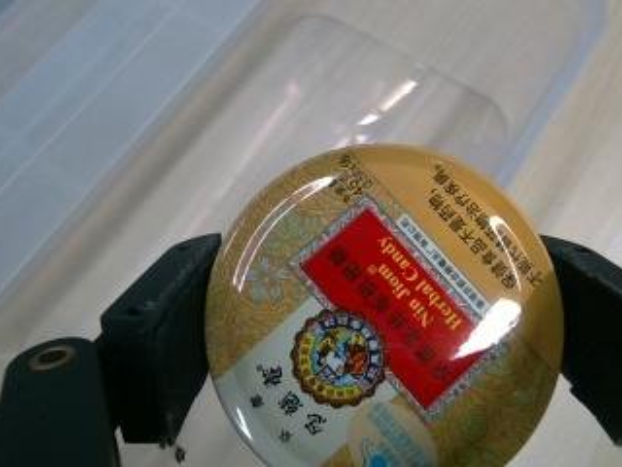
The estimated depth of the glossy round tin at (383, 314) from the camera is three inches.
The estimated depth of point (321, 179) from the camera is three inches.
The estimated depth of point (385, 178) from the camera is three inches.
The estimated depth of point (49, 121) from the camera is twelve inches.
